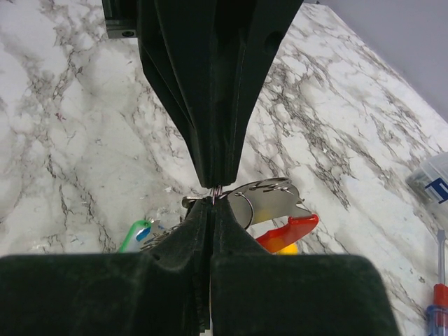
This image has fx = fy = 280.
distance from fingertips to the green-tagged key seen at x=137, y=234? About 13.2 centimeters.
